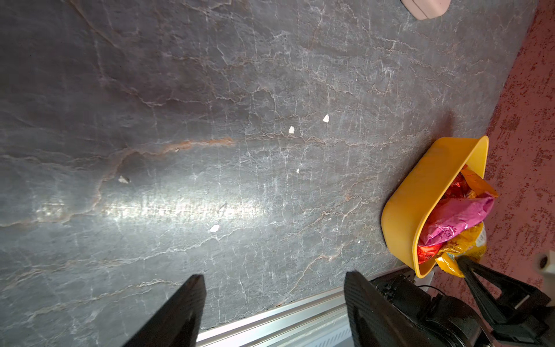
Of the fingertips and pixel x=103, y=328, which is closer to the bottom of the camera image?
pixel x=103, y=328
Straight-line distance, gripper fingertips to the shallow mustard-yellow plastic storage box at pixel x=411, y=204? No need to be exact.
296 millimeters
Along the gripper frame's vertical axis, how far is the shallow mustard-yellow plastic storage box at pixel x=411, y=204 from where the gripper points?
90 millimeters down
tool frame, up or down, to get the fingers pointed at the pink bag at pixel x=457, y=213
down
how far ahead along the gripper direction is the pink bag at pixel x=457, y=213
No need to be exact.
167 millimeters
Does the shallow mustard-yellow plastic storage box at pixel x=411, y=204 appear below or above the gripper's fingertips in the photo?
above
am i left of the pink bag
yes
